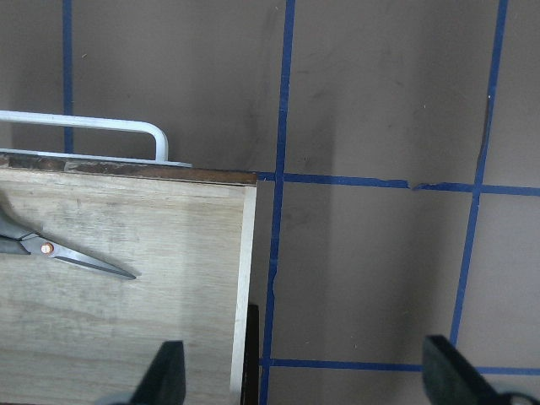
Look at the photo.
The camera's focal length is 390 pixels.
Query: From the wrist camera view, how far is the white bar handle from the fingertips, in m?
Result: The white bar handle lies roughly 0.292 m from the fingertips.
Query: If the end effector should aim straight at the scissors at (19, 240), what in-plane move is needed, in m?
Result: The alignment correction needed for the scissors at (19, 240) in the gripper frame is 0.235 m left and 0.007 m up.
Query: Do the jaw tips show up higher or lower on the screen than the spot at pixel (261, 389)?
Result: In the picture, the jaw tips appear higher than the spot at pixel (261, 389).
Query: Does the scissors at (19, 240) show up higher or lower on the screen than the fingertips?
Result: In the picture, the scissors at (19, 240) appears higher than the fingertips.
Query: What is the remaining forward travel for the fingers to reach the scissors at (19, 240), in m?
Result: The axial distance from the jaws to the scissors at (19, 240) is 0.182 m.
